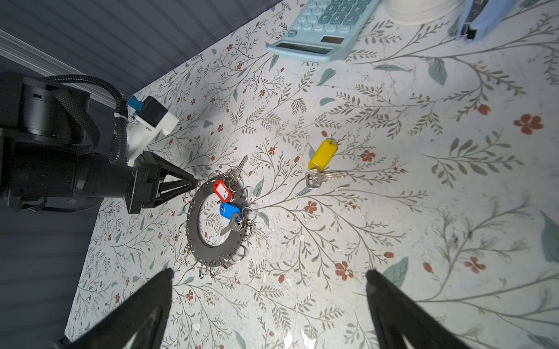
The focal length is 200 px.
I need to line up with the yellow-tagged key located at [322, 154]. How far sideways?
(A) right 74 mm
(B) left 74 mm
A
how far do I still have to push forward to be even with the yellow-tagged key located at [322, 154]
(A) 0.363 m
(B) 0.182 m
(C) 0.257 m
B
